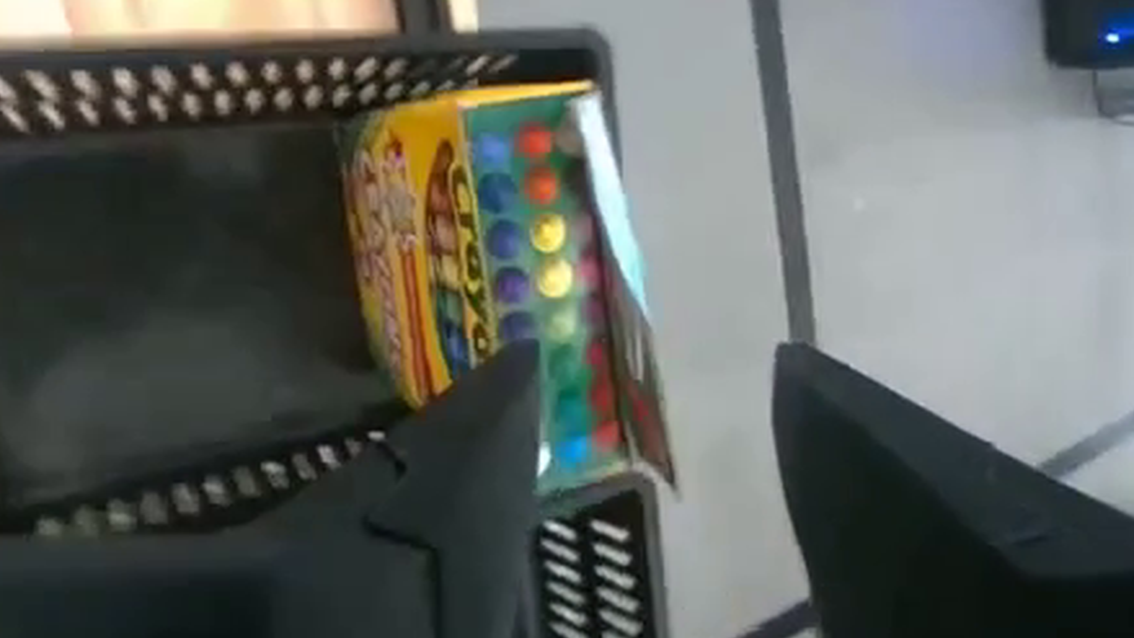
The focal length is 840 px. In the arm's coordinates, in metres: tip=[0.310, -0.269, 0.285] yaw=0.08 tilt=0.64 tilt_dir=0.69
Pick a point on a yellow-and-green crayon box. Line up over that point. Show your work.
Yellow-and-green crayon box: pixel (499, 264)
Where the gripper would land: (443, 314)
Error right in the picture ≈ -0.004 m
Error up in the picture ≈ 0.012 m
Picture right, in the arm's axes = (cos(yaw), sin(yaw)) = (cos(0.08), sin(0.08)) = (0.997, 0.080)
Picture up, in the arm's axes = (-sin(yaw), cos(yaw)) = (-0.080, 0.997)
Move = error right × picture right + error up × picture up = -0.004 × (0.997, 0.080) + 0.012 × (-0.080, 0.997) = (-0.005, 0.012) m
Goal = tip + move = (0.310, -0.269) + (-0.005, 0.012) = (0.305, -0.257) m
Distance to move = √((-0.005)² + 0.012²) = 0.013 m
Lined up before the move (within 0.02 m)? 0.013 < 0.02, so yes
